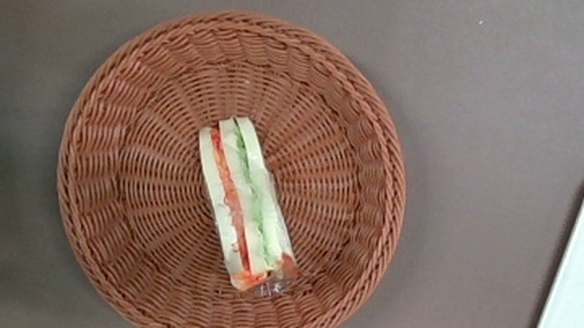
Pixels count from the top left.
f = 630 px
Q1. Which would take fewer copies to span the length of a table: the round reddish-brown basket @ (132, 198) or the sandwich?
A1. The round reddish-brown basket

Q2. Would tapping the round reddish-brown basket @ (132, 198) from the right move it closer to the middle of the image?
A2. No

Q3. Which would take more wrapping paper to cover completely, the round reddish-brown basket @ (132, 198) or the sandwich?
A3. The round reddish-brown basket

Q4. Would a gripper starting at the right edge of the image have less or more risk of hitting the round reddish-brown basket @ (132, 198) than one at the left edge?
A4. Less

